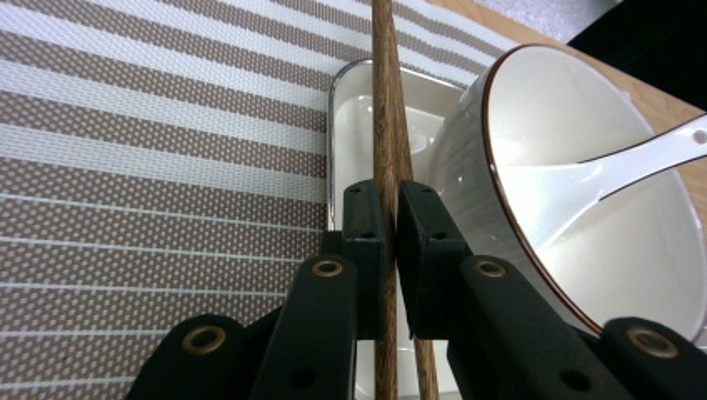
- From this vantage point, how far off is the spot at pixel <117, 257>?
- About 11.1 cm.
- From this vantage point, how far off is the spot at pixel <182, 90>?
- About 13.8 cm.
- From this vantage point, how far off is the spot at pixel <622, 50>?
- About 112.2 cm.
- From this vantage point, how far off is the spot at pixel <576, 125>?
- About 16.1 cm.
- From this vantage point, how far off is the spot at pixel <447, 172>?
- About 11.9 cm.
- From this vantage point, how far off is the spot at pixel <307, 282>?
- About 6.7 cm.
